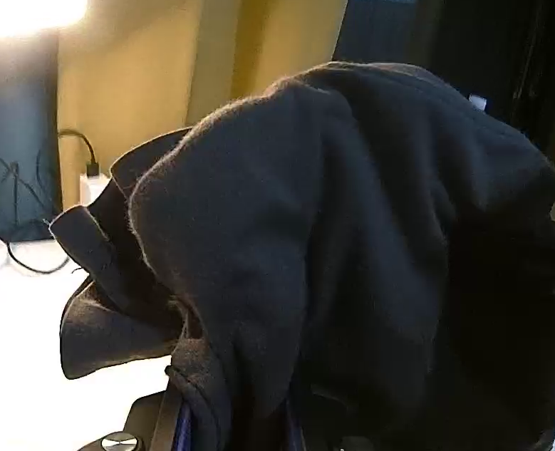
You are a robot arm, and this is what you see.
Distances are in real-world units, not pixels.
[request] How distant is the spot at <404, 125> from the spot at <123, 263>?
[reply] ~88 mm
[request] What is the true 3D distance from the spot at <110, 3> to the spot at <365, 162>?
[reply] ~387 mm
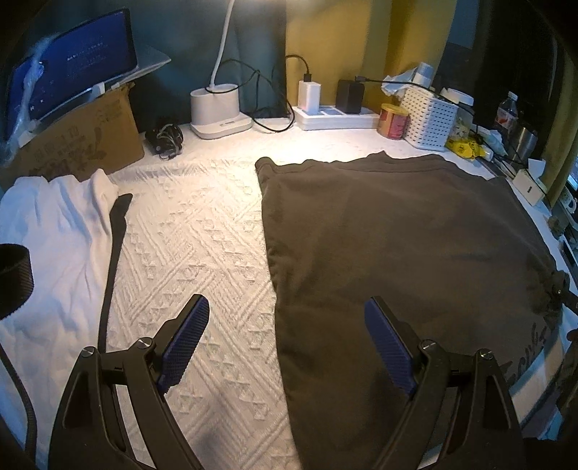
[request] How distant is the spot at <299, 270> from the spot at <225, 277>?
[reply] ~61 mm
[request] What is the true 3D distance from the spot at <261, 372> to the spot at <465, 231>?
[reply] ~268 mm
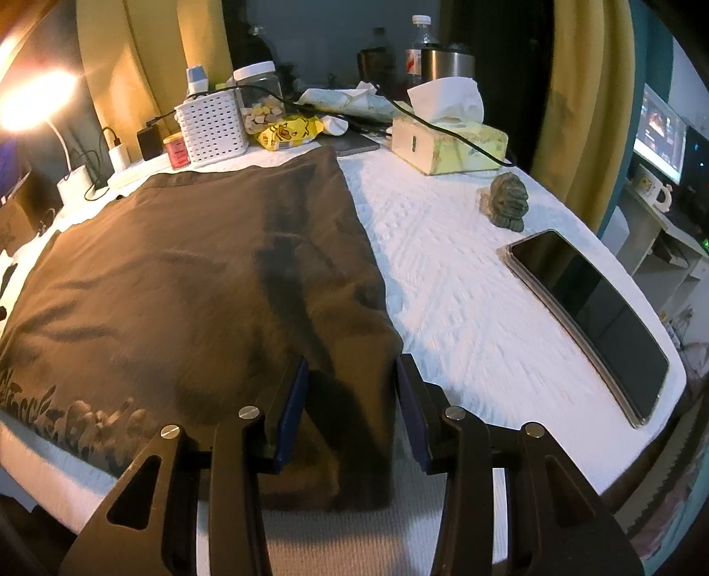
[request] How distant is the spot at <212, 134> from the spot at <267, 259>?
[reply] ~312 mm
[request] What is the true 3D distance from the spot at <379, 335> to the spot at <127, 300>?
[reply] ~180 mm
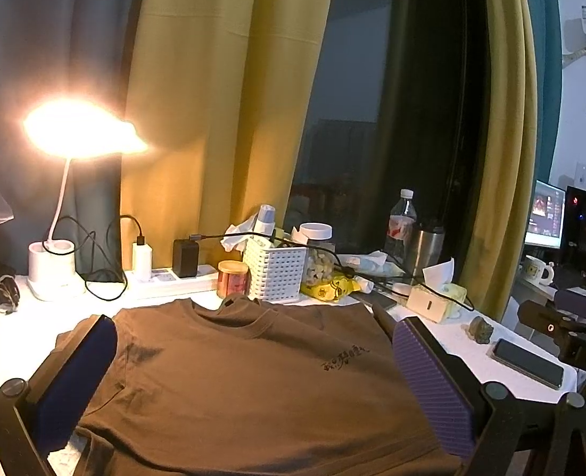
[request] How distant is the spot at <150, 240> from the spot at <323, 134>?
[reply] ~643 mm
[request] What is the true 3D distance from the spot at <212, 15> to the spot at <128, 252>?
[reply] ~447 mm
